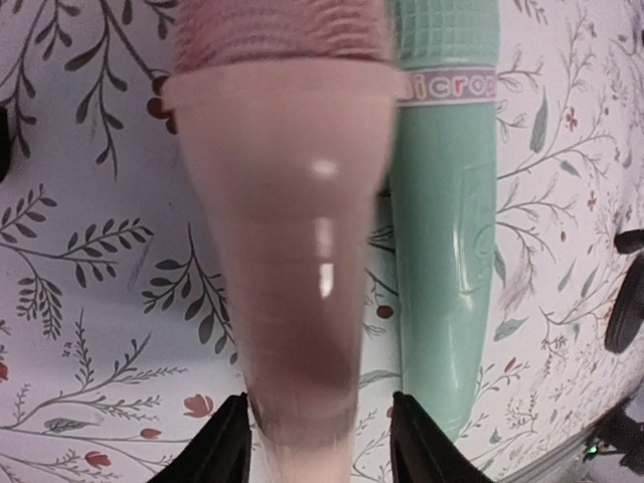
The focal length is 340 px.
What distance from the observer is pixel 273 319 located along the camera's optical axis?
79 millimetres

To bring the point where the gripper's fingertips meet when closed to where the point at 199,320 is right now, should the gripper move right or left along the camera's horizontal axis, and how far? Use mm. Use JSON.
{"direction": "left", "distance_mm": 39}

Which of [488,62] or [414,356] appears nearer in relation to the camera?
[488,62]

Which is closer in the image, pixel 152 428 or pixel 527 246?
pixel 152 428

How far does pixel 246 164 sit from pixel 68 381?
0.102 metres

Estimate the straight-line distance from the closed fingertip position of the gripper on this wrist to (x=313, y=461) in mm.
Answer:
20

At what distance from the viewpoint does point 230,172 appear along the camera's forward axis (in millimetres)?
66

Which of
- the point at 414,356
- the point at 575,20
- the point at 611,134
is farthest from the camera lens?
the point at 611,134

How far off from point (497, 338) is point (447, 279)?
0.333 feet

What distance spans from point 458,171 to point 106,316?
112mm

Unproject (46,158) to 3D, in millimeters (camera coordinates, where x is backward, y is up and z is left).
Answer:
(-75, 23, 78)

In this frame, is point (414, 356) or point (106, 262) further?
point (414, 356)

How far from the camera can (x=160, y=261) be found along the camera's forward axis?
0.313 ft

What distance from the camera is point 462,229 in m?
0.090

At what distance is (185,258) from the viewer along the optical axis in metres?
0.098

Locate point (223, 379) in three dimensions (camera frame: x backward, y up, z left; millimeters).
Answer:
(-113, -51, 34)

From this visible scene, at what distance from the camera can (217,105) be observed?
0.060 metres

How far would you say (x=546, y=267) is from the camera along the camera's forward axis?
168 millimetres

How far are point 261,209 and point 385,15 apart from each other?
0.055m

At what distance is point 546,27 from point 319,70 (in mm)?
157

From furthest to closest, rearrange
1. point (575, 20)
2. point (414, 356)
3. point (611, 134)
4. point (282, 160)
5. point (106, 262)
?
point (611, 134)
point (575, 20)
point (414, 356)
point (106, 262)
point (282, 160)

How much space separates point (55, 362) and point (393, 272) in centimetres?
12.8

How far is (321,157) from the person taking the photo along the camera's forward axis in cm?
6.6

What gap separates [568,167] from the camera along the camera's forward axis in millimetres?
156

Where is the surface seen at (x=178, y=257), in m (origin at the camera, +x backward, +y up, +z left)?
(-0.097, -0.006, 0.042)

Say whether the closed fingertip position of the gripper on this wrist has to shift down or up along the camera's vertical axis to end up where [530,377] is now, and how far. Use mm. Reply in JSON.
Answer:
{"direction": "down", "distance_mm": 48}

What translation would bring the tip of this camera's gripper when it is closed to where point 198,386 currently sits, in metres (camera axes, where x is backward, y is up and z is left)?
(-0.016, -0.002, 0.043)
